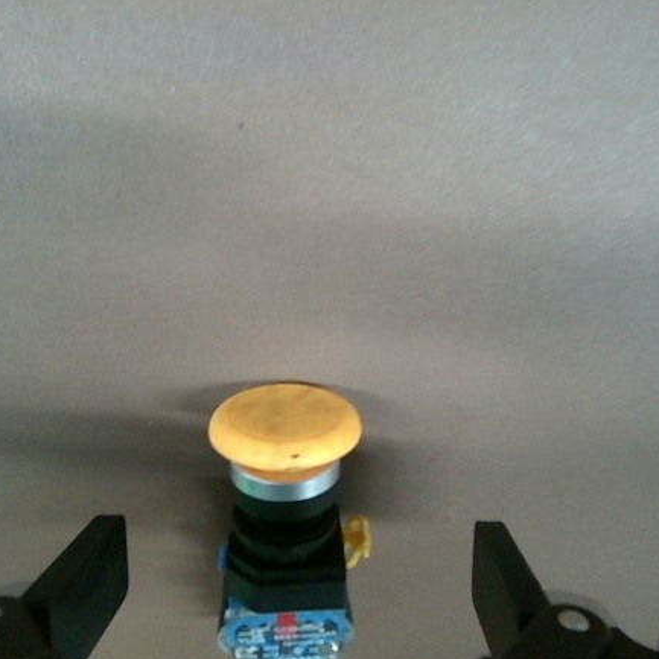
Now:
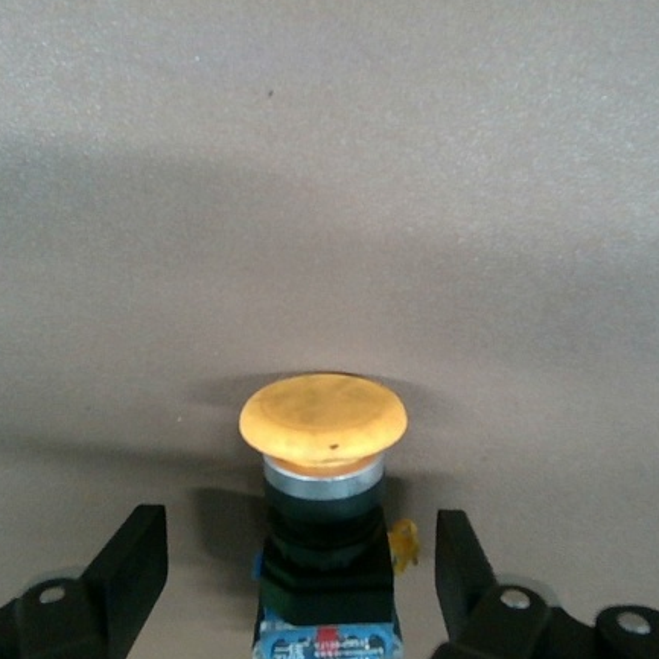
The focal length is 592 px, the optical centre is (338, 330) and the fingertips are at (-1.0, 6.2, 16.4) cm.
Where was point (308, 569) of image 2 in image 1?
[270, 563]
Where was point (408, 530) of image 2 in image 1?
[360, 525]
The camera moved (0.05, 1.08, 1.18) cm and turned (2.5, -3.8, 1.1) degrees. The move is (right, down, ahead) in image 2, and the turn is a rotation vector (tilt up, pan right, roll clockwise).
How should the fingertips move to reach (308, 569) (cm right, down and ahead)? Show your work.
Same point in image 1: (270, 563)
Lens distortion: small
Corrected for the turn = (270, 563) rotated by (-2.5, 3.8, -1.1) degrees = (313, 593)
Disparity in y = 593 - 569 = 24 px
Pixels from centre = 593 - 330 = 263 px
Depth = (focal length * move down - pixels from centre * move ahead) / disparity = (592 * 1.08 - 263 * 1.18) / 24 = (639.36 - 310.34) / 24 = 329.02 / 24 = 13.7 cm
Right of the camera = (x - centre x) * depth / focal length = (308 - 338) * 13.7 / 592 = -0.7 cm
Down from the camera = (y - centre y) * depth / focal length = (569 - 330) * 13.7 / 592 = 5.5 cm
Offset = (right, down, depth) - fingertips = (-0.7, 5.5, 13.7) - (-1.0, 6.2, 16.4) = (0.3, -0.7, -2.7) cm
If I closed now, would that point be between the fingertips? maybe
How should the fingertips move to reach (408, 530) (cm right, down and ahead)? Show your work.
Same point in image 1: (360, 525)
Lens distortion: small
Corrected for the turn = (360, 525) rotated by (-2.5, 3.8, -1.1) degrees = (404, 554)
Disparity in y = 554 - 530 = 24 px
Pixels from centre = 554 - 330 = 224 px
Depth = (focal length * move down - pixels from centre * move ahead) / disparity = (592 * 1.08 - 224 * 1.18) / 24 = (639.36 - 264.32) / 24 = 375.04 / 24 = 15.6 cm
Right of the camera = (x - centre x) * depth / focal length = (408 - 338) * 15.6 / 592 = 1.8 cm
Down from the camera = (y - centre y) * depth / focal length = (530 - 330) * 15.6 / 592 = 5.3 cm
Offset = (right, down, depth) - fingertips = (1.8, 5.3, 15.6) - (-1.0, 6.2, 16.4) = (2.8, -0.9, -0.8) cm
If I closed now, would that point be between the fingertips? maybe
